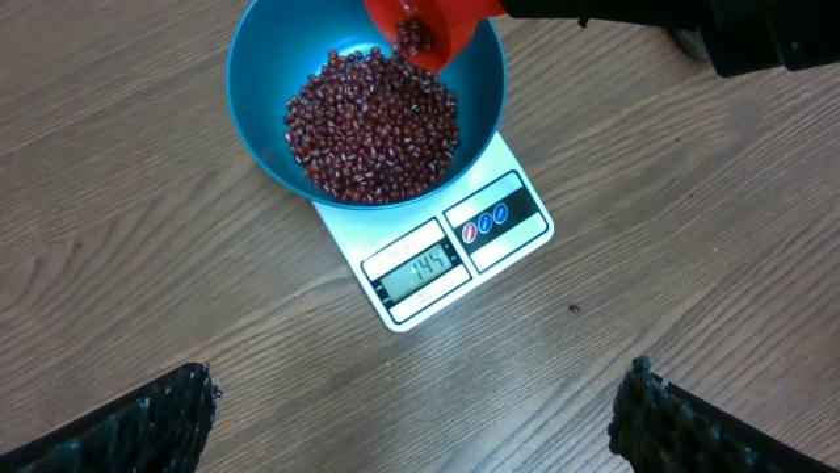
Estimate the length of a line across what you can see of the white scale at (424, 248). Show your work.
True size ≈ 15.0 cm
Opposite edges: (355, 271), (523, 172)
Size in pixels = √((523 - 355)² + (271 - 172)²) = 195 px
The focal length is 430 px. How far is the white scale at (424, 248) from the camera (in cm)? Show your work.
Depth = focal length · true size / size in pixels = 430 · 15.0 / 195 = 33.1 cm
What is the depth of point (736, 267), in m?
0.354
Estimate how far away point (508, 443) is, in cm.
32.3
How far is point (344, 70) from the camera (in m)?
0.313
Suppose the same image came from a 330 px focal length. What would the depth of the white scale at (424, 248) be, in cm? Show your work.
Depth = focal length · true size / size in pixels = 330 · 15.0 / 195 = 25.4 cm
